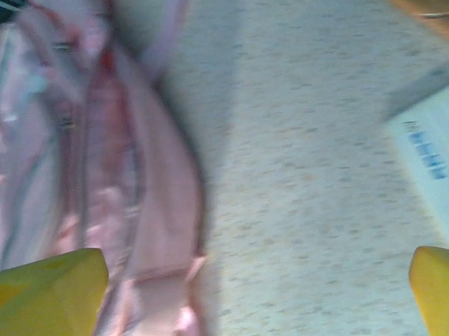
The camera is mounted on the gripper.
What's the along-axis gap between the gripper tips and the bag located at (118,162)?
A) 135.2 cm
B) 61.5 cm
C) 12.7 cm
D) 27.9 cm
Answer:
C
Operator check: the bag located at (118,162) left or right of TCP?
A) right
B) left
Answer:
B
